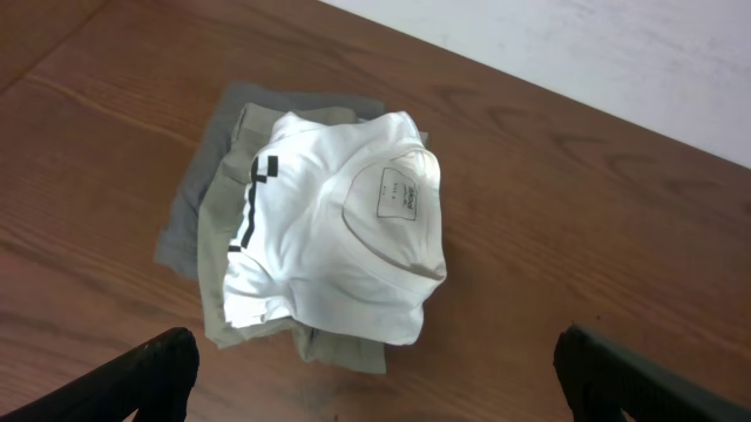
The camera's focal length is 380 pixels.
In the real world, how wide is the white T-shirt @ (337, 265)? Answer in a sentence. To fit around the white T-shirt @ (337, 265), the fingers should spread 18.9 cm.
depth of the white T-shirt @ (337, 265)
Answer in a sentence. The white T-shirt @ (337, 265) is at a depth of 35.9 cm.
